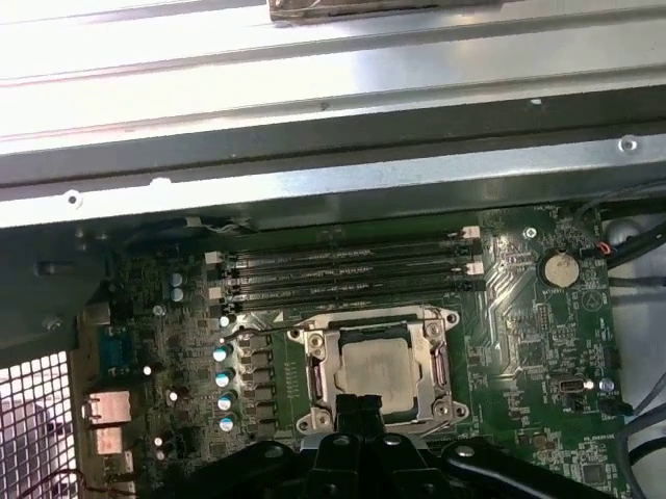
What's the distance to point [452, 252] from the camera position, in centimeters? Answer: 24.3 cm
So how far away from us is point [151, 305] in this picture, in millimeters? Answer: 252 mm
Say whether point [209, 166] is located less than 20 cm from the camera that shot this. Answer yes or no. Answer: yes
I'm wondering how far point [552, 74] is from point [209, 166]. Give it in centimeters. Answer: 26.7 cm
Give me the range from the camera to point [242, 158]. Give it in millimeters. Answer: 101 mm
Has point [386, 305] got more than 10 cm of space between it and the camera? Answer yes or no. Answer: yes
